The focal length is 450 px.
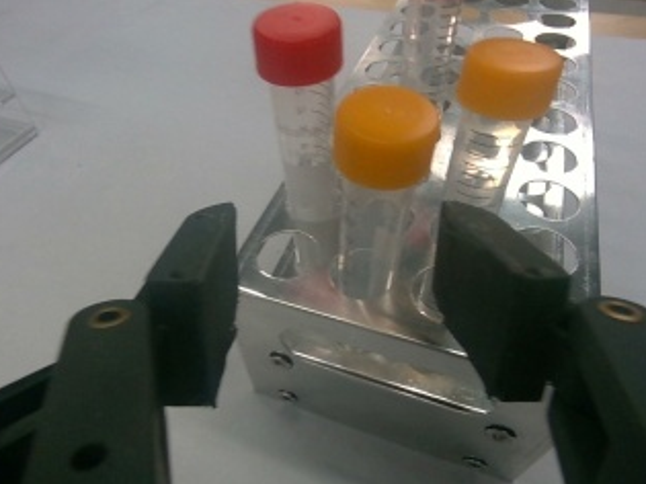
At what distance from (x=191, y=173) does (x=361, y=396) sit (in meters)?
0.184

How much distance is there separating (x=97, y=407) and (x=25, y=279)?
21.3cm

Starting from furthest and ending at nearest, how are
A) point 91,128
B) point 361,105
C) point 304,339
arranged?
point 91,128 → point 304,339 → point 361,105

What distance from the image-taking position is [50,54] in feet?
1.297

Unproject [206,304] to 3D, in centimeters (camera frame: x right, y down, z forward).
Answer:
(-2.0, 1.0, 7.4)

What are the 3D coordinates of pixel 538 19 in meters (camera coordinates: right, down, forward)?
(0.111, -0.115, 0.234)

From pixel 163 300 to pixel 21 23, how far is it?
1.725ft

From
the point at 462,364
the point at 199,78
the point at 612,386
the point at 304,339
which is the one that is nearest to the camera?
the point at 612,386

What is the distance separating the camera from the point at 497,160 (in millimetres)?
111

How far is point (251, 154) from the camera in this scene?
0.934 ft

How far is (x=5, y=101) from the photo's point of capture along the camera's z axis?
0.287 metres

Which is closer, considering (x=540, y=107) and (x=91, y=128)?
(x=540, y=107)

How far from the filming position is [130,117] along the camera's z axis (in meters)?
0.319

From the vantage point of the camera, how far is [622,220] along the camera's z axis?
0.240 meters

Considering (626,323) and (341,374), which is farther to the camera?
(341,374)

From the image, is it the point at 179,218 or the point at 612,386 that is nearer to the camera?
the point at 612,386

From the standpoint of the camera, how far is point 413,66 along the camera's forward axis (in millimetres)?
149

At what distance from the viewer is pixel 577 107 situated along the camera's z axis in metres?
0.179

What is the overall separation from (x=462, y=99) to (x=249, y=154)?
0.199m

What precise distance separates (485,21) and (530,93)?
16.8cm

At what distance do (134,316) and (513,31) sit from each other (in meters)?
0.232

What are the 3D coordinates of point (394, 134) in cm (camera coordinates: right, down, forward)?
(1.3, -2.0, 8.2)

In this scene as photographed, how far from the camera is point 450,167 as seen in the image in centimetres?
11.5
